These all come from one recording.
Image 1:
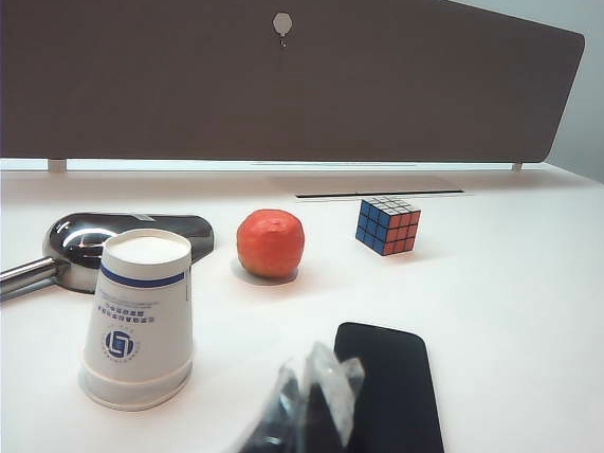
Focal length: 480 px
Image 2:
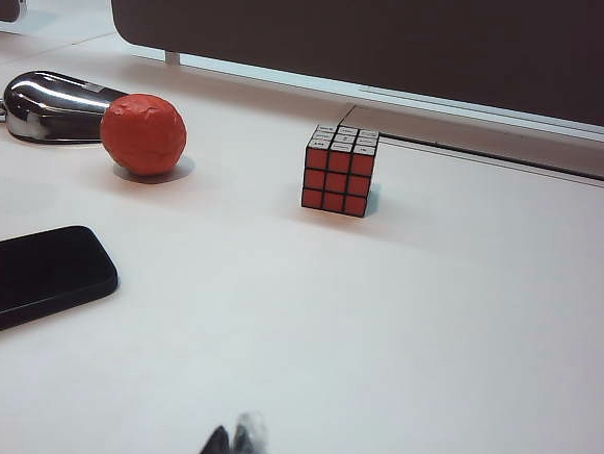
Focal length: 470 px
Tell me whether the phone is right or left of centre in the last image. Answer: left
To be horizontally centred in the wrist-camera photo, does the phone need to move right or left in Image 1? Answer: left
